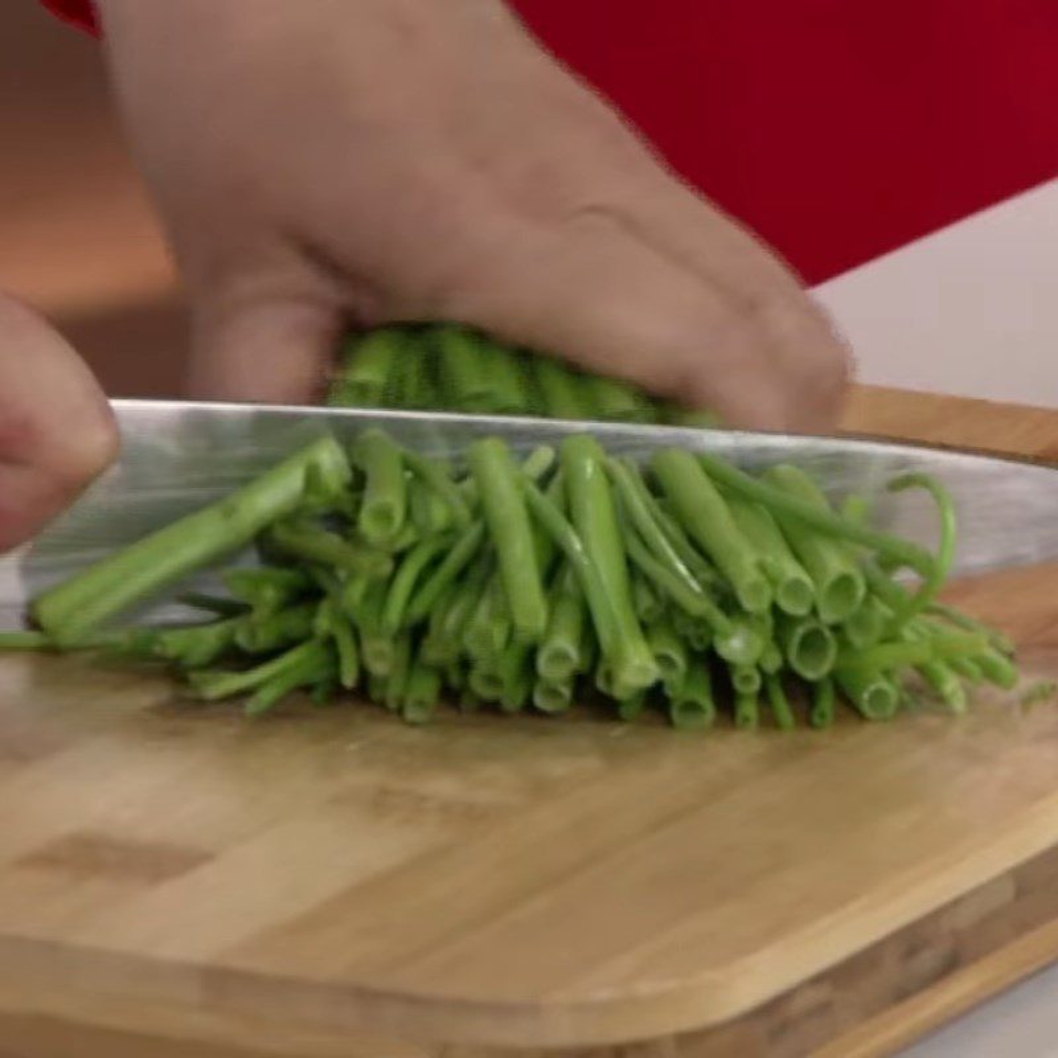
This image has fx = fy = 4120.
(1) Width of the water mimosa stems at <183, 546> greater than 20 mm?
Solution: no
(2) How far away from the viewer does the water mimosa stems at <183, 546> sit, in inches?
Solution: around 28.7 in
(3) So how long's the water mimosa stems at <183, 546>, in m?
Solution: around 0.062 m
